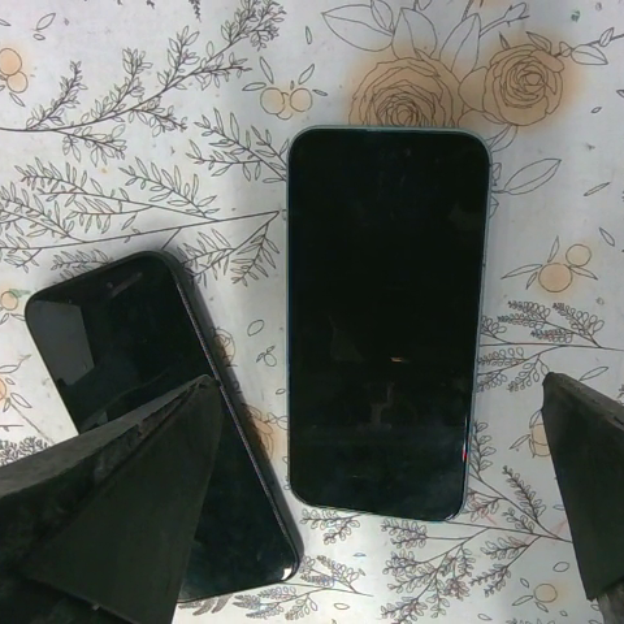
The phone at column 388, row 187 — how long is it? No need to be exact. 14 centimetres
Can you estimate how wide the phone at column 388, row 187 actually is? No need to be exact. 7 centimetres
